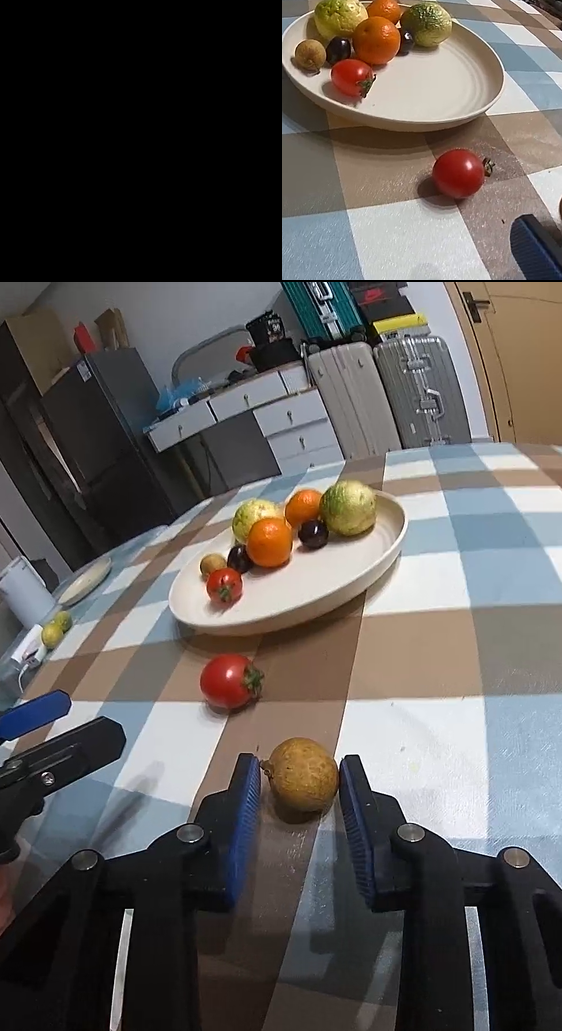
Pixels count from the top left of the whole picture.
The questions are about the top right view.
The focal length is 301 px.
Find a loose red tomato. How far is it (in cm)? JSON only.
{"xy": [458, 173], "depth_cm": 16.6}
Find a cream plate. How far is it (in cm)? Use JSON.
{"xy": [442, 95], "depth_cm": 24.9}
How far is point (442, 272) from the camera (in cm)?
14.5
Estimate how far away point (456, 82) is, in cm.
26.8
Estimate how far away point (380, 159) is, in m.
0.20
